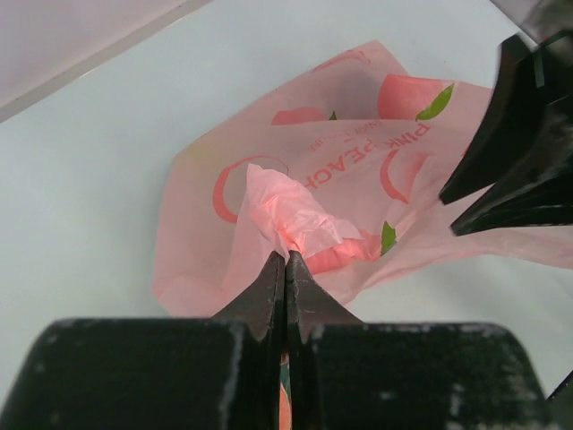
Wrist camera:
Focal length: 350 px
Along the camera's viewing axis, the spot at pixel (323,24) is 53 cm out.
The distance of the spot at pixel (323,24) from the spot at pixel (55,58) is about 38 cm.
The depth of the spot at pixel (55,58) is 47 cm.
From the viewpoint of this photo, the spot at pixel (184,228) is 43 cm away.
